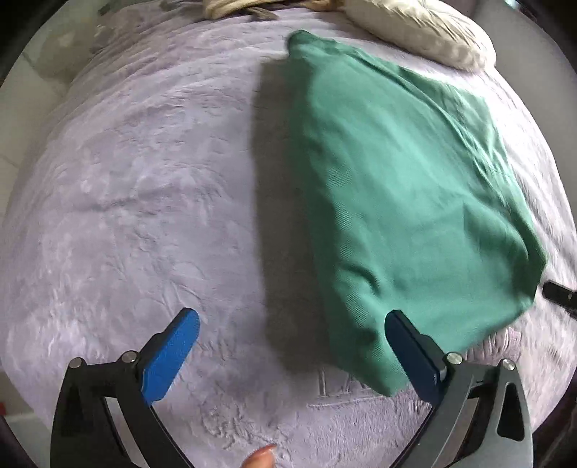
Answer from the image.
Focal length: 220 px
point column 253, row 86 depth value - 0.231 m
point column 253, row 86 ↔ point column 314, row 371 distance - 0.326 m
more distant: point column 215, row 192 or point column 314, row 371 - Point column 215, row 192
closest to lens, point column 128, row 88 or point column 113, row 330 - Point column 113, row 330
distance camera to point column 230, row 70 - 0.246 m
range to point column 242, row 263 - 0.182 m
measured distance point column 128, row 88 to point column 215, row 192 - 0.386 m
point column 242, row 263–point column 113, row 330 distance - 0.185 m
